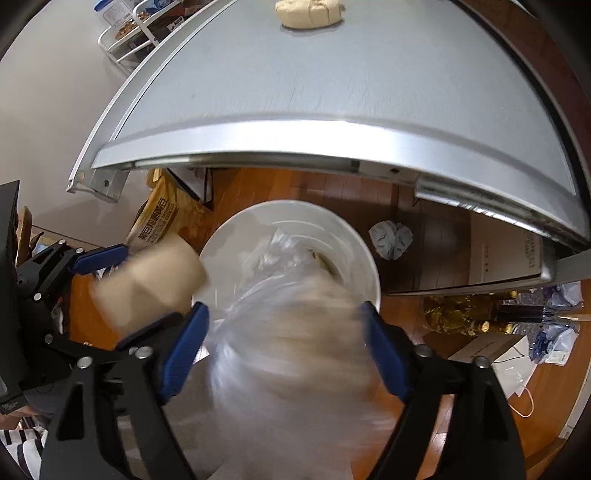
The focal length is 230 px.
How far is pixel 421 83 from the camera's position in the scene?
0.083 metres

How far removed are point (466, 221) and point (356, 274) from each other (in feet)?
2.215

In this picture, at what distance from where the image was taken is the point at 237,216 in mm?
337

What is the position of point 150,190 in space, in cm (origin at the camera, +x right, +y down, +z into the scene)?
(-47.3, -20.6, 68.6)

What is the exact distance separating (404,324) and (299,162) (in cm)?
77.3

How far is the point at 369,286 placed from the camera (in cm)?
29.4

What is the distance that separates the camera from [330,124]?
8.0 centimetres

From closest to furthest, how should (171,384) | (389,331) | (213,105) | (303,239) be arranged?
1. (171,384)
2. (389,331)
3. (213,105)
4. (303,239)

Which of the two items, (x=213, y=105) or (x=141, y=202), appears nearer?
(x=213, y=105)

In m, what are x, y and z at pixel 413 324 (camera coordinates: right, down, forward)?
(0.454, 0.267, 0.675)

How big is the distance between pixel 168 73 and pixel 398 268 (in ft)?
2.565

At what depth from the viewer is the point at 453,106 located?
0.075 m

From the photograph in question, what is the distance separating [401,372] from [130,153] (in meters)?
0.181

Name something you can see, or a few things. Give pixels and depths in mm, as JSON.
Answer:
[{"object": "crumpled grey wad", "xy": [391, 236], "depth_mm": 714}, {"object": "grey metal-edged table", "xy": [332, 92], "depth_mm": 92}]

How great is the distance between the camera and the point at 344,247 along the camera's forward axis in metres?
0.346

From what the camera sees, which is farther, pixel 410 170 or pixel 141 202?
pixel 141 202

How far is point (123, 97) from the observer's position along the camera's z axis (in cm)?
13.7

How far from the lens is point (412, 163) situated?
69mm
